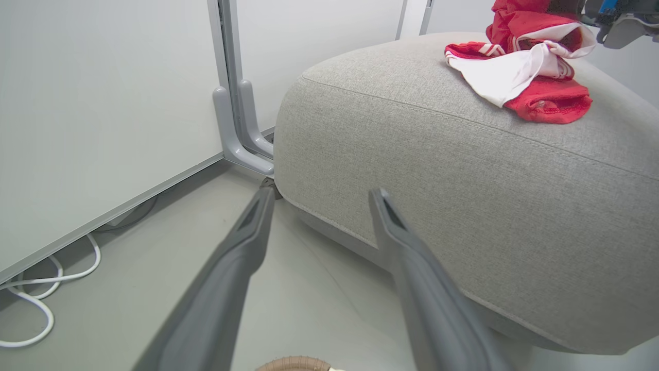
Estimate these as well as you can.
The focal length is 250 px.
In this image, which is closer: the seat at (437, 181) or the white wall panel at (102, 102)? The seat sits closer.
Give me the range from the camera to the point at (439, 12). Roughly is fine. I'd say 119 centimeters.
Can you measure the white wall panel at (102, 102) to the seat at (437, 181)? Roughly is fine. Around 52 centimeters, point to point.
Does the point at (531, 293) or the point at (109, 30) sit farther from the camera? The point at (109, 30) is further.
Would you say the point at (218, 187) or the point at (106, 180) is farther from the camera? The point at (218, 187) is the farther one.
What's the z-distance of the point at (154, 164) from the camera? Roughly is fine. About 51 centimeters.
